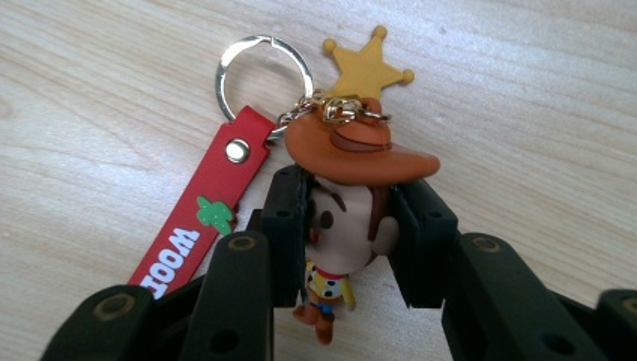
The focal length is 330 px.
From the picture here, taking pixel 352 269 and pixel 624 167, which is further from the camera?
pixel 624 167

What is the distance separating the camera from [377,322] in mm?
117

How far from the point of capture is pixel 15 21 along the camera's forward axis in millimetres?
102

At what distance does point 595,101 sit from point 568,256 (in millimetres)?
54

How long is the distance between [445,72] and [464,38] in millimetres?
12

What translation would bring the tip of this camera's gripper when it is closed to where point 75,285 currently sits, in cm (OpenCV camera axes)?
(-9.4, 3.0, 0.1)

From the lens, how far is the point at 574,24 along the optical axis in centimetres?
10.4

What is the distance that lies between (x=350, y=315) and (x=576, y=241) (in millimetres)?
84

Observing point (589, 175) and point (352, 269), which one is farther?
point (589, 175)

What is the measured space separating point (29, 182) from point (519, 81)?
0.17m

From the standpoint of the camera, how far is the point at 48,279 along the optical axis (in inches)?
4.45

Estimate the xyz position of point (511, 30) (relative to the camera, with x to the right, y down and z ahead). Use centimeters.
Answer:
(6.2, -4.8, 10.4)

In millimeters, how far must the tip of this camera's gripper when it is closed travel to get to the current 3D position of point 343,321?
44

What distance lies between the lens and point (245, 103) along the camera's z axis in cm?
10.6

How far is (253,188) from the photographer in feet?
0.36

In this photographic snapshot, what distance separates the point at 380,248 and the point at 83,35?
4.40 inches

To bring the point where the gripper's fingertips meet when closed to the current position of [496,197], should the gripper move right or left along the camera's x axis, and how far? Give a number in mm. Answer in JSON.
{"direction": "right", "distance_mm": 52}

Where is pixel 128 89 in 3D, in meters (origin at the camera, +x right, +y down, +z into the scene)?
(-0.061, -0.029, 0.105)

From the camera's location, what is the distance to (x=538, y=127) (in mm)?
108

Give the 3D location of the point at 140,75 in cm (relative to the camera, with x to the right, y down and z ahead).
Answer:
(-5.7, -3.4, 10.4)

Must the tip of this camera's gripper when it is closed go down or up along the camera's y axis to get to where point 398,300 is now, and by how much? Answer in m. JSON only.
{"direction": "down", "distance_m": 0.036}

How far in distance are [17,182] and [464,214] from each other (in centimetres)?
15.2

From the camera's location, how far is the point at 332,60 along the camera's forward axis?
0.10m

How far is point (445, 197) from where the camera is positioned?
0.365 feet
